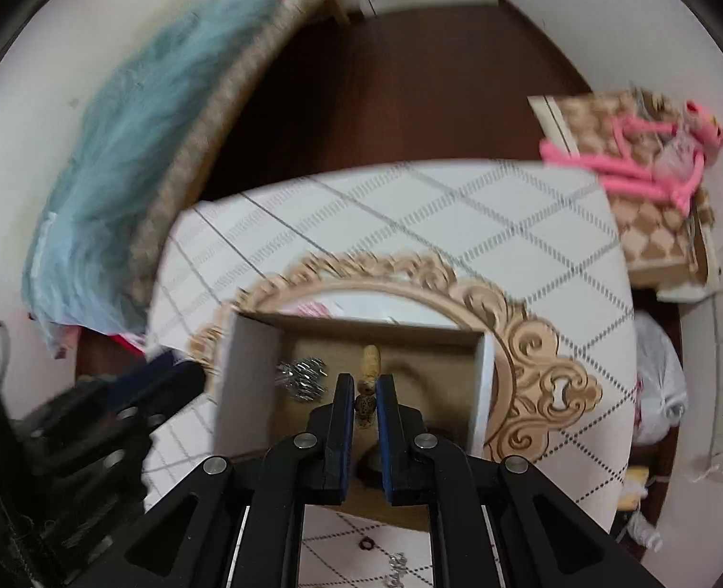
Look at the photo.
<question>How much extra depth does the spot at <265, 195> have over the spot at <602, 211> (cm)? Number only.</question>
<answer>13.3</answer>
<question>checking depth order, the spot at <528, 486> or the spot at <534, 278> nearer the camera?</question>
<answer>spot at <528, 486></answer>
<question>By what amount is the spot at <137, 278> deeper than the spot at <401, 296> (cm)? Number only.</question>
<answer>18.9</answer>
